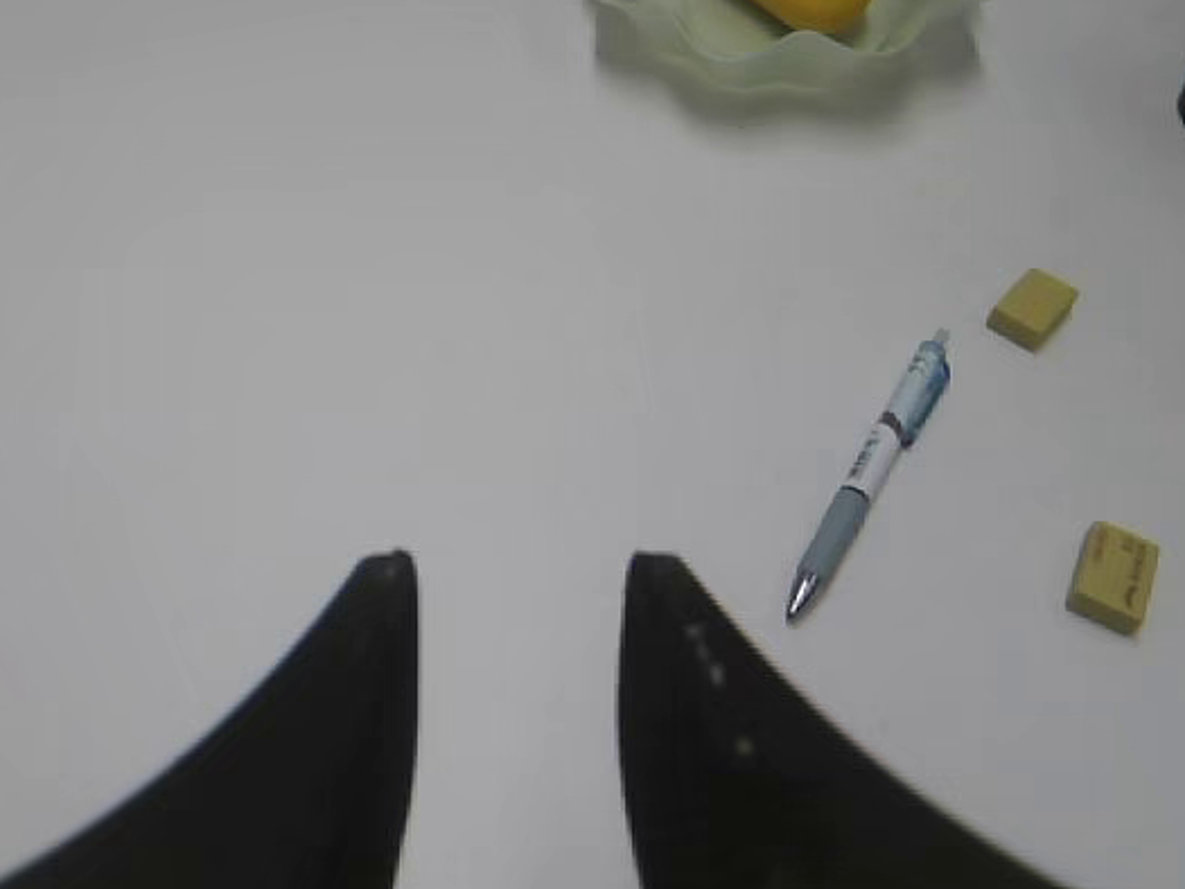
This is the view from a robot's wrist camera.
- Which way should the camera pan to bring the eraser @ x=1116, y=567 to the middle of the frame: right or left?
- Right
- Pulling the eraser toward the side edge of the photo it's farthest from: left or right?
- Left
